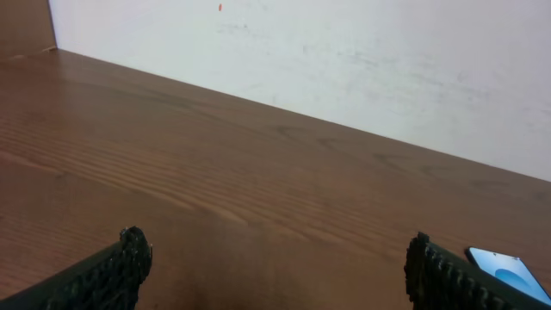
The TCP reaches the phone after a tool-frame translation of 29 cm to the right, 21 cm down and 18 cm forward.
